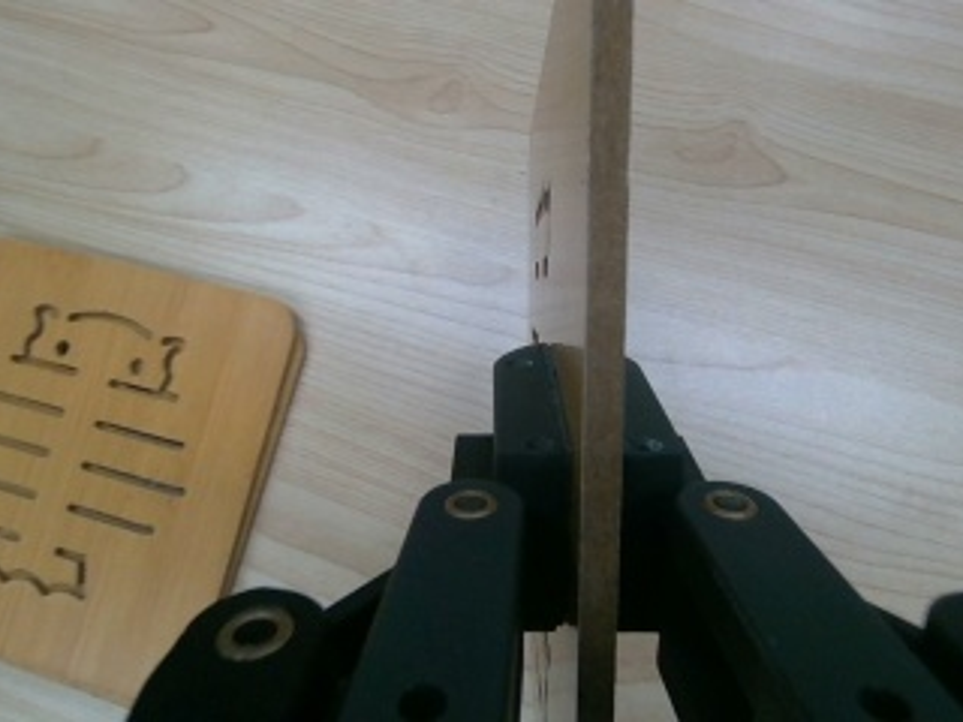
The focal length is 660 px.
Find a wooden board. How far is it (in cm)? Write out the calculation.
Pixel: (88, 428)
Edges: (13, 658), (143, 267)
Size in the image = √((143 − 13)² + (658 − 267)²) = 412 px
Real size ≈ 14.0 cm
Distance = focal length × real size ÷ size in the image = 660 × 14.0 ÷ 412 = 22.4 cm
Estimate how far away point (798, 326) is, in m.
0.214
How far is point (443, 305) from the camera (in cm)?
23.0
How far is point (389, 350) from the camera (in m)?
0.230
